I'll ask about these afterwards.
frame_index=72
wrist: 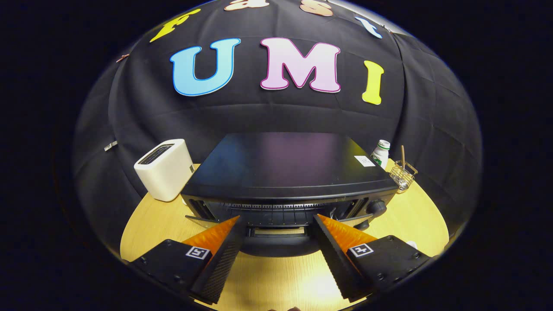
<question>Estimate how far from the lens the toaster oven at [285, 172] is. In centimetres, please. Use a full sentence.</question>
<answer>The camera's distance to the toaster oven at [285, 172] comes out to 19.8 centimeters.</answer>
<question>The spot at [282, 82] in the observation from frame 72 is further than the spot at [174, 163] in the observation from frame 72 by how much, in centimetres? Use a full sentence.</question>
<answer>From the camera, the spot at [282, 82] in the observation from frame 72 is more distant than the spot at [174, 163] in the observation from frame 72 by 14.4 centimeters.</answer>
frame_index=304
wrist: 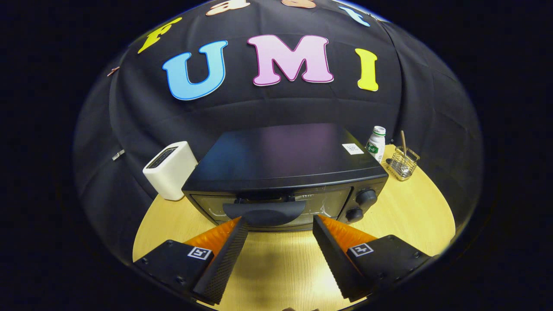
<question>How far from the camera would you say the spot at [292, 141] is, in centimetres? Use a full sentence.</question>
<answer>The camera's distance to the spot at [292, 141] comes out to 25.7 centimeters.</answer>
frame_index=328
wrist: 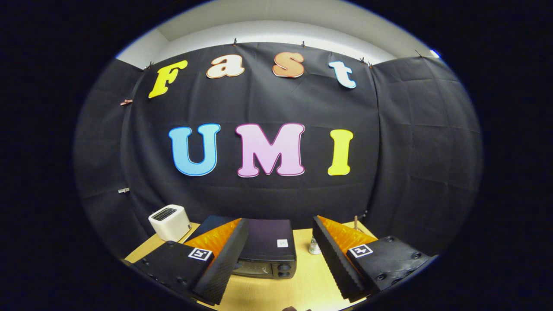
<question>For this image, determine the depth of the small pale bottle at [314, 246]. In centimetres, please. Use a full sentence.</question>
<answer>The small pale bottle at [314, 246] sits 44.0 centimeters from the camera.</answer>
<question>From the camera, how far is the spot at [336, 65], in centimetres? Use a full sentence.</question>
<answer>The distance from the camera to the spot at [336, 65] is 76.5 centimeters.</answer>
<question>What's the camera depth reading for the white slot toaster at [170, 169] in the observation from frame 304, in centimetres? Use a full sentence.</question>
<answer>The estimated depth of the white slot toaster at [170, 169] in the observation from frame 304 from the camera is 36.6 centimeters.</answer>
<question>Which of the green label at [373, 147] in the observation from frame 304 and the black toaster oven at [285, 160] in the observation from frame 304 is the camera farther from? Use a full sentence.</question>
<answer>Of the pair the green label at [373, 147] in the observation from frame 304 and the black toaster oven at [285, 160] in the observation from frame 304, the one farther out is the green label.</answer>
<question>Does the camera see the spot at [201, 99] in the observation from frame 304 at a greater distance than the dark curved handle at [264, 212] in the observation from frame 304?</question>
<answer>yep</answer>
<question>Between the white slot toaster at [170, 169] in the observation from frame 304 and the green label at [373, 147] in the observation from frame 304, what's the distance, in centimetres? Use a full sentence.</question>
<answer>The Euclidean distance from the white slot toaster at [170, 169] in the observation from frame 304 to the green label at [373, 147] in the observation from frame 304 measures 64.1 centimeters.</answer>
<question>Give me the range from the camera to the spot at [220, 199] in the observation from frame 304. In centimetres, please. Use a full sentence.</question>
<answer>Seen from the camera, the spot at [220, 199] in the observation from frame 304 lies at a depth of 17.6 centimeters.</answer>
